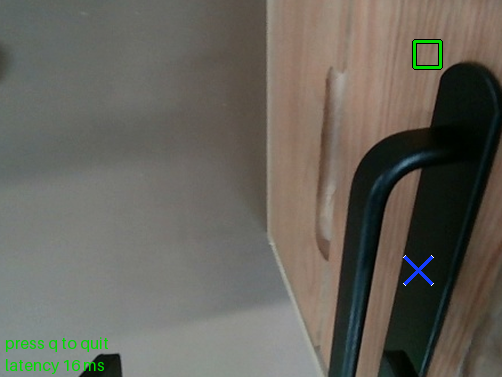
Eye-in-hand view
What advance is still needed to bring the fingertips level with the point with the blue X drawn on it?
8 millimetres

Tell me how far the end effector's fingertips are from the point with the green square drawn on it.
119 millimetres

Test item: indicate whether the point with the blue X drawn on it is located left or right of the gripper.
right

